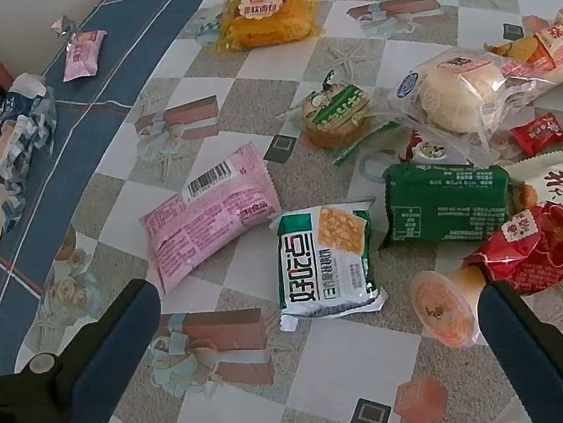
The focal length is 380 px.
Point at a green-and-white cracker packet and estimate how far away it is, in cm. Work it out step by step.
Location: (323, 242)
Edges: (318, 205), (333, 315)
Size in the image = sqrt((333 - 318)^2 + (315 - 205)^2) = 111 px
Physical size: about 6.6 cm
Distance = focal length * physical size / size in the image = 380 * 6.6 / 111 = 22.6 cm
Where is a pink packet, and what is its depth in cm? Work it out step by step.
Location: (231, 197)
Edges: (183, 187), (224, 245)
Size in the image = sqrt((224 - 183)^2 + (245 - 187)^2) = 71 px
Physical size: about 4.8 cm
Distance = focal length * physical size / size in the image = 380 * 4.8 / 71 = 25.7 cm
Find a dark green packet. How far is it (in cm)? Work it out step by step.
Location: (432, 203)
Edges: (446, 240), (447, 165)
Size in the image = sqrt((447 - 446)^2 + (240 - 165)^2) = 75 px
Physical size: about 4.4 cm
Distance = focal length * physical size / size in the image = 380 * 4.4 / 75 = 22.3 cm
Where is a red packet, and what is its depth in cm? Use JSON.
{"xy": [548, 242], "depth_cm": 15.2}
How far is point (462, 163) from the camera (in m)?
0.228
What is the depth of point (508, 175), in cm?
20.0
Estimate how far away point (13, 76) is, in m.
1.119
